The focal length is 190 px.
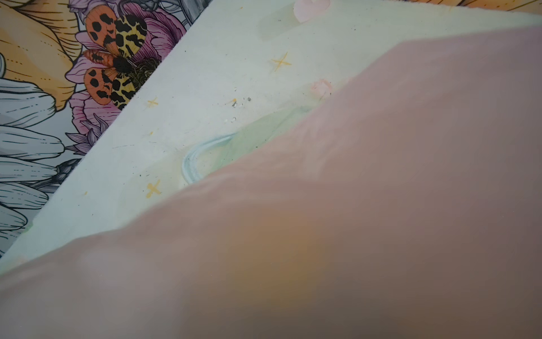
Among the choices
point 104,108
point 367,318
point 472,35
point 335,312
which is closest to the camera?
point 367,318

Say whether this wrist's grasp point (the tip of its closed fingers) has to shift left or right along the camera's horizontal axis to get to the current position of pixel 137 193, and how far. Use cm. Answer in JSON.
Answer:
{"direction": "left", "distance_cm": 15.7}

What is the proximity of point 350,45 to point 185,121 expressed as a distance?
224 mm

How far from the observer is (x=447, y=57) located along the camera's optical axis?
18.7 centimetres

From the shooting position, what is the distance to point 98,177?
0.863ft

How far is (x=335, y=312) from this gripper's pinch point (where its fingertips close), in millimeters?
67

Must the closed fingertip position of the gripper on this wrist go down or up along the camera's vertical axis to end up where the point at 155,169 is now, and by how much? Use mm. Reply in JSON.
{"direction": "up", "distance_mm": 62}

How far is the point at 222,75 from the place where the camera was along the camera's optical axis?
266 mm

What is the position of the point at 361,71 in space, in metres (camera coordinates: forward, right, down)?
(0.209, 0.105, -0.111)

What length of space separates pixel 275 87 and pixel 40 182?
1.329 ft

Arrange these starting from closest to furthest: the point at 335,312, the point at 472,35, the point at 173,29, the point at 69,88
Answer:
1. the point at 335,312
2. the point at 472,35
3. the point at 69,88
4. the point at 173,29

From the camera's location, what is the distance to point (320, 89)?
0.706ft

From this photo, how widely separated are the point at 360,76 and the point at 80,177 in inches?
15.27

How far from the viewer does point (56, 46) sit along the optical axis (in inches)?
10.62

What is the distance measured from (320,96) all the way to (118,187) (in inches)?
10.74

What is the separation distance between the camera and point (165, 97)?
28.3 cm

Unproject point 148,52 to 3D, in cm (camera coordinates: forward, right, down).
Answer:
(36.0, -22.3, -22.6)

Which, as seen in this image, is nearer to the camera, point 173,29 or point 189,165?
point 189,165

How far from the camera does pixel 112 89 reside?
1.113 feet

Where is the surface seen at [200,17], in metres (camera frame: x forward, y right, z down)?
(0.331, -0.114, -0.265)

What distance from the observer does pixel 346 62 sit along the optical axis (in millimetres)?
218

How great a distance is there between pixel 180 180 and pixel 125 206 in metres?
0.08

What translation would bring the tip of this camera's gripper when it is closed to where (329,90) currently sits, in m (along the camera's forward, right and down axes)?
(0.117, 0.072, -0.143)

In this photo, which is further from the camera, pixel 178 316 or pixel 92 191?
pixel 92 191

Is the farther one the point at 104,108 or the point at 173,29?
the point at 173,29

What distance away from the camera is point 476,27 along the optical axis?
0.626 ft

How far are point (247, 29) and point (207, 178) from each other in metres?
0.23
